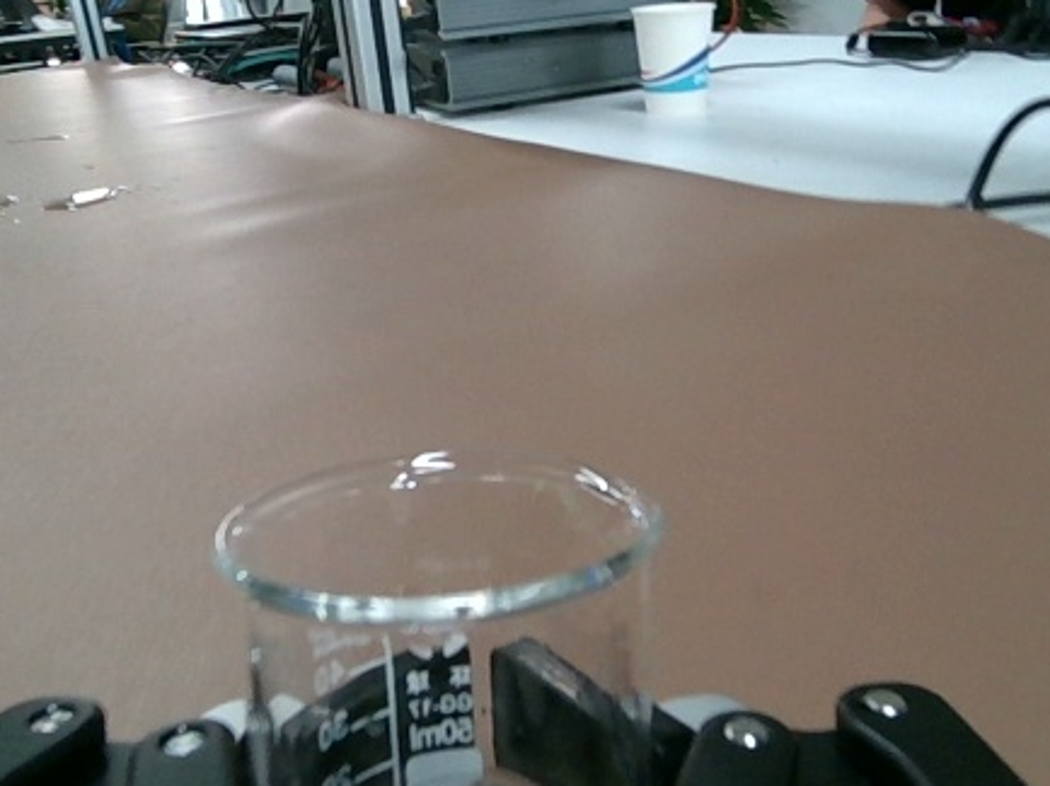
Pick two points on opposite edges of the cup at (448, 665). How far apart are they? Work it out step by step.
Actual span ≈ 4.2 cm
Edges: (252, 665), (644, 665)
Span in the image = 644 - 252 = 392 px
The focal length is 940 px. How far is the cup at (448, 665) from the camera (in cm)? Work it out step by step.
Depth = focal length * actual span / span in the image = 940 * 4.2 / 392 = 10.1 cm
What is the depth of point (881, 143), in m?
0.62
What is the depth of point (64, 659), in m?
0.19
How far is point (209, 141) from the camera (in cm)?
77.8
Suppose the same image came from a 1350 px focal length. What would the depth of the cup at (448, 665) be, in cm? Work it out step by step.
Depth = focal length * actual span / span in the image = 1350 * 4.2 / 392 = 14.5 cm
